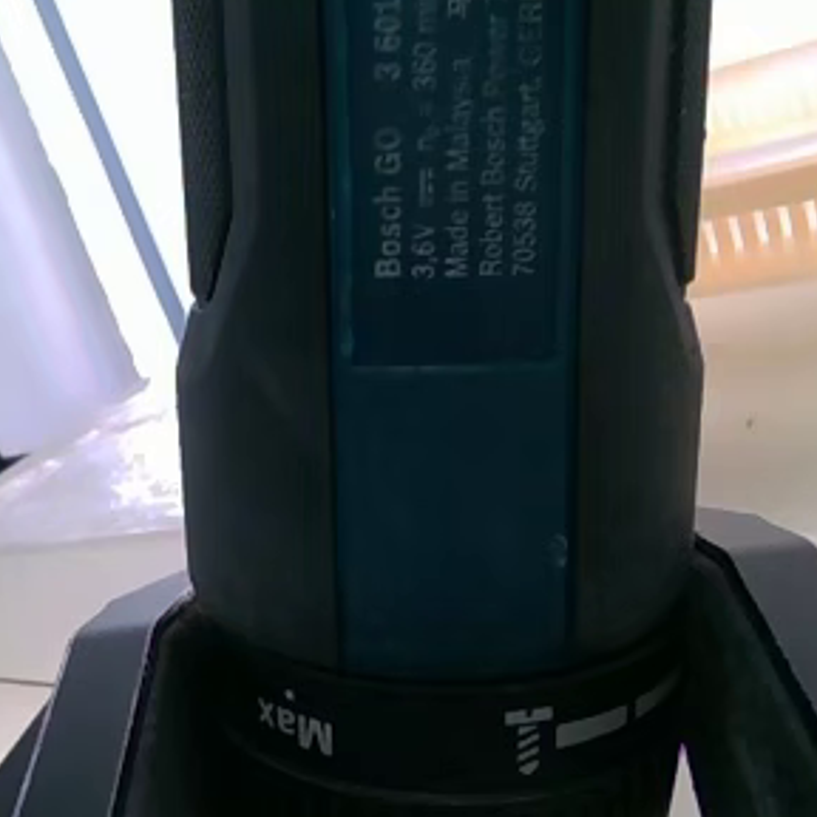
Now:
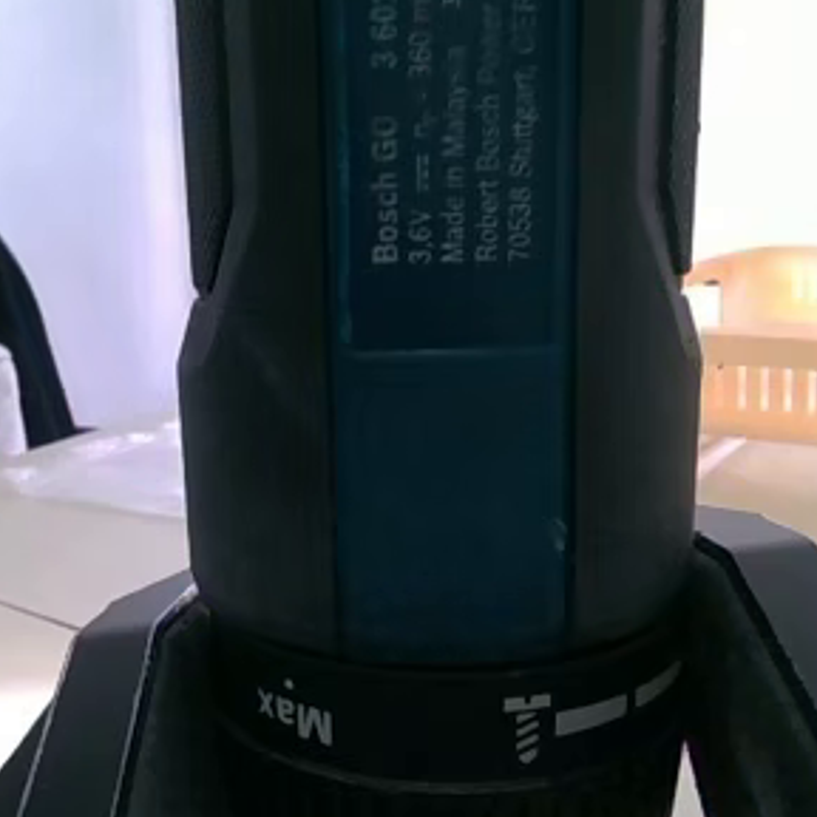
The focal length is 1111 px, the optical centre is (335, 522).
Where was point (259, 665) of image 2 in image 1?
on the gripper
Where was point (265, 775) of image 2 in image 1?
on the gripper
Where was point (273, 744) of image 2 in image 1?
on the gripper
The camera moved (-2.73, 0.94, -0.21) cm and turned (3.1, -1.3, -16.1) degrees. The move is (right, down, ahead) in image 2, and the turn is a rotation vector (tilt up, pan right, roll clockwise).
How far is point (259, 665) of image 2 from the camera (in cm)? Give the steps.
Same point in image 1: it moves with the camera, so can't triangulate
Depth ≈ 7.8 cm
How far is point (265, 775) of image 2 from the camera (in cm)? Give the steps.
Same point in image 1: it moves with the camera, so can't triangulate
Depth ≈ 8.1 cm
